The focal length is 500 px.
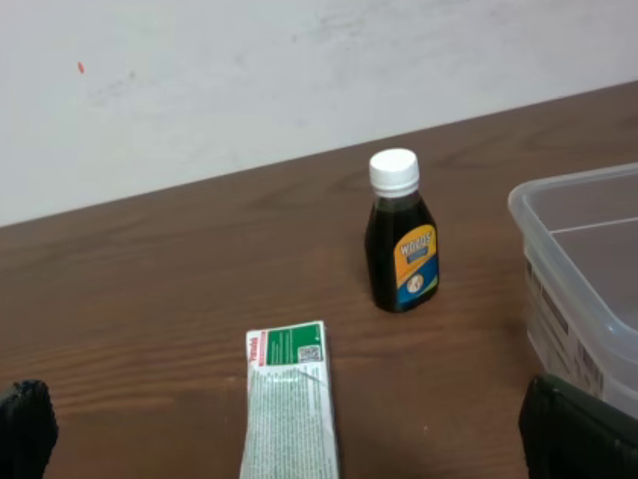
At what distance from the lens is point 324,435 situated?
24.9 cm

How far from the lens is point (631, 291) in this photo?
0.326 m

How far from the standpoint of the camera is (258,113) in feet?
1.906

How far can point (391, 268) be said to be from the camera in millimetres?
333

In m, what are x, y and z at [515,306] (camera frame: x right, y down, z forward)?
(0.131, 0.045, 0.344)

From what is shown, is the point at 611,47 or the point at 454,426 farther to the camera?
the point at 611,47

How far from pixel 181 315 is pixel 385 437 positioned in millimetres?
197

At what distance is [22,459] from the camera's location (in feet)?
0.267

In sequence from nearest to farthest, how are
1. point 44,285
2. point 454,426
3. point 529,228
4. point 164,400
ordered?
point 529,228, point 454,426, point 164,400, point 44,285

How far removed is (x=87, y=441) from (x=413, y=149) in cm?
44.0

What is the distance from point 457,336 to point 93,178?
1.575 ft

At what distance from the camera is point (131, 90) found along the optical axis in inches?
21.57

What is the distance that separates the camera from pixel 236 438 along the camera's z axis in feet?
0.955

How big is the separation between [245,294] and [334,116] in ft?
0.926

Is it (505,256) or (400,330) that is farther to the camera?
(505,256)

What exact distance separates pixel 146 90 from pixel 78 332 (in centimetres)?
29.1

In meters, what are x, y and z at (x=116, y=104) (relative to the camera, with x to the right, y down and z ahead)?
(-0.238, -0.158, 0.554)

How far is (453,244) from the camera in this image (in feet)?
1.356

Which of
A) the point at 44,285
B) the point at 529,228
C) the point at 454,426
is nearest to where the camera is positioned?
the point at 529,228

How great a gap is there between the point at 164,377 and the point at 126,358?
46mm

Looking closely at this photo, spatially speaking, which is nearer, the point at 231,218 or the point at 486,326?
the point at 486,326

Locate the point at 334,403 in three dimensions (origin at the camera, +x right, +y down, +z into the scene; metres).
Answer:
(0.009, 0.099, 0.301)

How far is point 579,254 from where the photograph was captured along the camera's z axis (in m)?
0.303
